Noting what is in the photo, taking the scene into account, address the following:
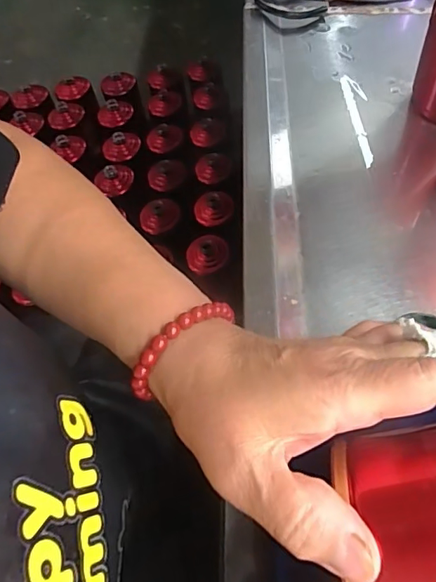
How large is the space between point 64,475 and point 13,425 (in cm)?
3.0

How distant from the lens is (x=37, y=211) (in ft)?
0.942

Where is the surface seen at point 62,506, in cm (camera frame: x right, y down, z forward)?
(-5.7, 7.5, 21.2)

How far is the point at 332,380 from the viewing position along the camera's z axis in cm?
19.7

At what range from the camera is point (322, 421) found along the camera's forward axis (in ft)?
0.635

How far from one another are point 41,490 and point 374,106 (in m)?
0.429

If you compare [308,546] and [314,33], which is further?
[314,33]

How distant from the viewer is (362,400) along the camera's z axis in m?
0.193

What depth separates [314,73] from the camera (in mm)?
456

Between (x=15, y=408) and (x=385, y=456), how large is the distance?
151mm

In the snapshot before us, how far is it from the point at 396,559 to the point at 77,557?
0.393 feet

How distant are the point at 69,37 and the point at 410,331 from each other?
1.817 metres

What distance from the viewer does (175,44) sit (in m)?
1.586

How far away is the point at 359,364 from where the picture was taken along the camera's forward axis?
203 millimetres

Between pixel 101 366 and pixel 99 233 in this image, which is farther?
pixel 101 366

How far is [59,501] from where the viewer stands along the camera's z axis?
0.211 metres

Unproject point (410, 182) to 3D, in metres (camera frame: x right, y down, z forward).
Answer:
(0.201, -0.116, 0.463)

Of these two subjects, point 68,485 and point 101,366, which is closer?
point 68,485

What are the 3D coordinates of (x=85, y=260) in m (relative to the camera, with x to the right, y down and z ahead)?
(-0.070, -0.022, 0.269)

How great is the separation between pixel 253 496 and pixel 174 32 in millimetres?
1738

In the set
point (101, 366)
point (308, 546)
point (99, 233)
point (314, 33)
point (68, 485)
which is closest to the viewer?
point (308, 546)

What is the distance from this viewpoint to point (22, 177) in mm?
294

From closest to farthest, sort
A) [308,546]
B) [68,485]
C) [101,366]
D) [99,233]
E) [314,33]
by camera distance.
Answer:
1. [308,546]
2. [68,485]
3. [99,233]
4. [101,366]
5. [314,33]
